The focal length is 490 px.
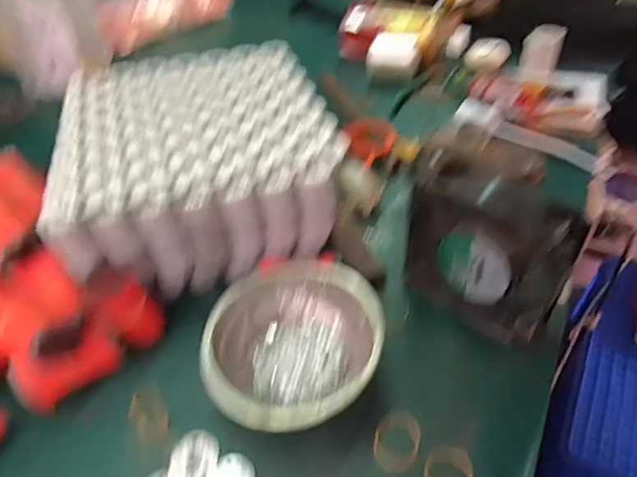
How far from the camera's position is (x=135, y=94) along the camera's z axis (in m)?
0.471

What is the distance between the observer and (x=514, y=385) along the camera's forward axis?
363mm

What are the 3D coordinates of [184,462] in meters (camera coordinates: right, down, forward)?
(-0.089, 0.150, 0.328)

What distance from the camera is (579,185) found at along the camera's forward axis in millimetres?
523

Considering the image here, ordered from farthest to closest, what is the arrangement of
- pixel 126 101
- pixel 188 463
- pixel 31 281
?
pixel 126 101
pixel 31 281
pixel 188 463

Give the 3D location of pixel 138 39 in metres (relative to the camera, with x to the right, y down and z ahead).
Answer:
(-0.292, -0.324, 0.813)

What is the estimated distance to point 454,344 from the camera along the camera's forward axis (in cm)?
40.6

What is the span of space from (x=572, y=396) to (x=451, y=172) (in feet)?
2.203

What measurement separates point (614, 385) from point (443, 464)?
70.3 cm

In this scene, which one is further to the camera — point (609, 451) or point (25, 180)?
point (609, 451)

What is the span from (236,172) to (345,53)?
46.0 cm

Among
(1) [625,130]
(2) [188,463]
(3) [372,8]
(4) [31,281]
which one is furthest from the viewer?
(1) [625,130]

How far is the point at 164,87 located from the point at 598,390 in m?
0.852

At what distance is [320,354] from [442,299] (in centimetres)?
11.5

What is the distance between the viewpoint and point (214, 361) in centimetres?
34.3

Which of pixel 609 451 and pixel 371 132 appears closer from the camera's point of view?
pixel 371 132

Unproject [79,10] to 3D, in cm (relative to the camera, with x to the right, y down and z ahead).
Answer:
(-30.8, -29.5, 64.9)

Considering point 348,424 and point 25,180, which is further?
point 25,180

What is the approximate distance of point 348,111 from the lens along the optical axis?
2.125 feet

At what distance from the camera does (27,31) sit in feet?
2.045

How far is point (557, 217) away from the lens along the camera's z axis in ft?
1.080

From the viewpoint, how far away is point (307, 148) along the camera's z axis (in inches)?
15.64

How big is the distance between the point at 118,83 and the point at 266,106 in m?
0.152
